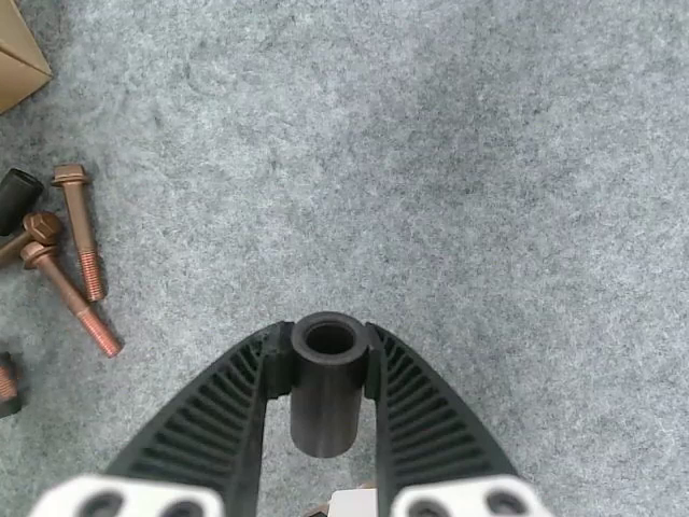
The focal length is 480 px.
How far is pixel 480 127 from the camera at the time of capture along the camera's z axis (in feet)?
0.863

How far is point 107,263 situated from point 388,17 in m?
0.207

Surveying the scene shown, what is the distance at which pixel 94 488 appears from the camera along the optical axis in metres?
0.072

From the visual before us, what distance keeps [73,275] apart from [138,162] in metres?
0.074

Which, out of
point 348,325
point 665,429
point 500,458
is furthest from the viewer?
point 665,429

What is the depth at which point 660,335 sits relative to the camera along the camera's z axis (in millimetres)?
256

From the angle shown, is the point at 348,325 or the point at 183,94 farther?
the point at 183,94

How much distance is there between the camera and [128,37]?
0.901ft

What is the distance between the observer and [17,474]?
0.276 meters

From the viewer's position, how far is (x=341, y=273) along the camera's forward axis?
0.267 meters

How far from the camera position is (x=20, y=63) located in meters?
0.248

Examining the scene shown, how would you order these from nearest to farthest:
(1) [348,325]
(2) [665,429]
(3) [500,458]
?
(3) [500,458]
(1) [348,325]
(2) [665,429]

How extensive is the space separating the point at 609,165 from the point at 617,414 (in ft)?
0.431

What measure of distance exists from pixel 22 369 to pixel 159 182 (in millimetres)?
133

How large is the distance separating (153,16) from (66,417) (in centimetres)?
23.1

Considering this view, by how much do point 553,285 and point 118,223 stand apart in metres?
0.241

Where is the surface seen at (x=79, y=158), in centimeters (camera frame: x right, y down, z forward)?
(-15.6, -5.7, 27.6)

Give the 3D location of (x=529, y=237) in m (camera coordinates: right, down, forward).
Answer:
(0.094, -0.012, 0.261)

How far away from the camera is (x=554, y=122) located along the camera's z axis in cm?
26.1

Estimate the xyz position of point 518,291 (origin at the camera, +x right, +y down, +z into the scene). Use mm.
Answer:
(88, 17, 261)

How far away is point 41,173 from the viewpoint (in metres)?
0.277

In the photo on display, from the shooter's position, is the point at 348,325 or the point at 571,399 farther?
the point at 571,399

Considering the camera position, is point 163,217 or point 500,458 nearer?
point 500,458
